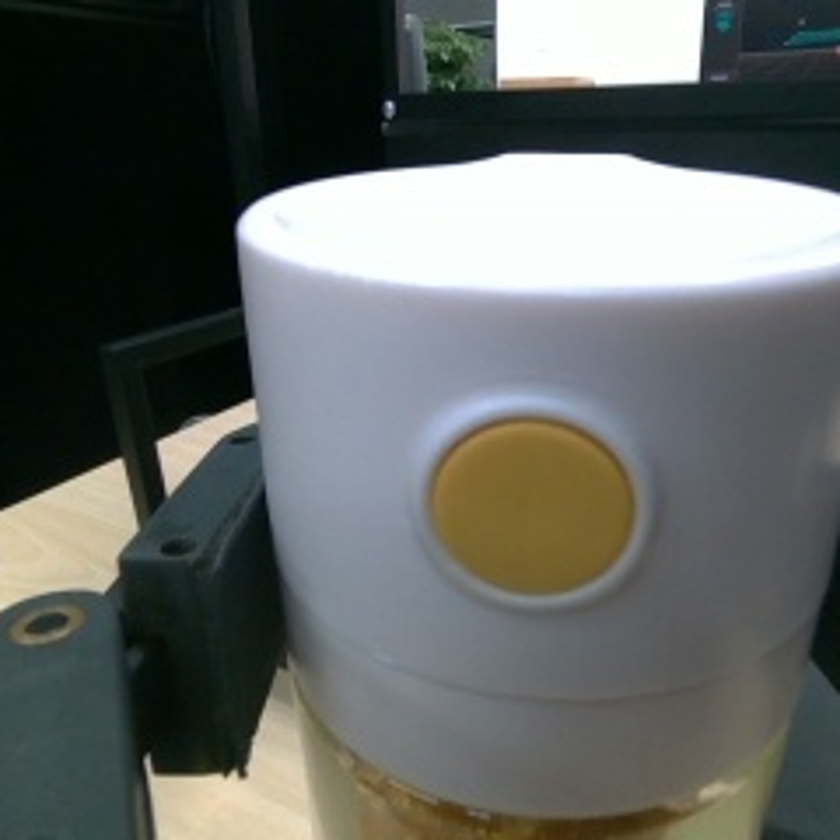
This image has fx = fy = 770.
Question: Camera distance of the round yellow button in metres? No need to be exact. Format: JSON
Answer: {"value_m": 0.05}

